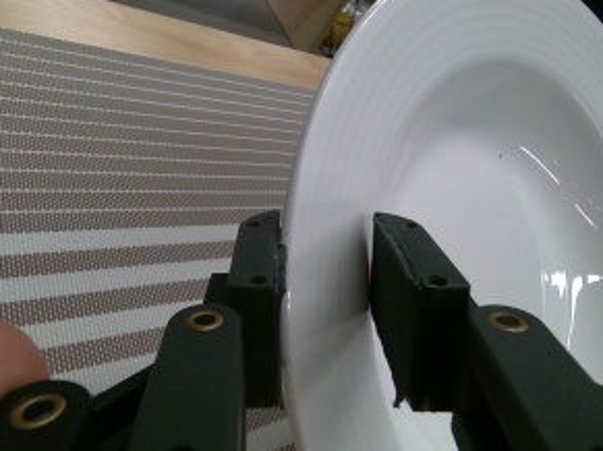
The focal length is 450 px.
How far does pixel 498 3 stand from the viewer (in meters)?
0.14

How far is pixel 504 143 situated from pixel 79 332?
192 millimetres

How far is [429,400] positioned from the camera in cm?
8.1

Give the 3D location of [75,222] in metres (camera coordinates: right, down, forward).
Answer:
(-0.111, -0.002, 0.217)

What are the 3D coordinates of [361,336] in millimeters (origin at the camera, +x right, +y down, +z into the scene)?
(13, 24, 100)

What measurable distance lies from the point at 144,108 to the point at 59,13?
94mm

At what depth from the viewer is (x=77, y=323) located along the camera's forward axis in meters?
0.19

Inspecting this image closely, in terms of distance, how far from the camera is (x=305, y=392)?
0.295 ft

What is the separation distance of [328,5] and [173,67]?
5.648ft

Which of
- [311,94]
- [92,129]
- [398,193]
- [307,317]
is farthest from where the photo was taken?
[311,94]

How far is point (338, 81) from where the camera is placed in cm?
9.9

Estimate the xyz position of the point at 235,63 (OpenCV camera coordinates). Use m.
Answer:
(-0.057, -0.140, 0.386)

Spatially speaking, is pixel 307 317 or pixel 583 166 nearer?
pixel 307 317

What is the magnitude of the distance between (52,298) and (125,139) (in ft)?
0.37

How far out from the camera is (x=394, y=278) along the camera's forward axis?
0.09m

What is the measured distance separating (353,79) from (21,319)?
164 millimetres

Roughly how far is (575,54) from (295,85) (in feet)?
0.91

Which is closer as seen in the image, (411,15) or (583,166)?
(411,15)

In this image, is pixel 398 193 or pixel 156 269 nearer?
pixel 398 193

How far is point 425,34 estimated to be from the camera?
0.12 m

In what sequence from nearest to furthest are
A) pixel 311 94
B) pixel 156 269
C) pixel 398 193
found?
pixel 398 193, pixel 156 269, pixel 311 94

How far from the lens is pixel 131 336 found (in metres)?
0.20

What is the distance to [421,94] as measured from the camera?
0.13 metres
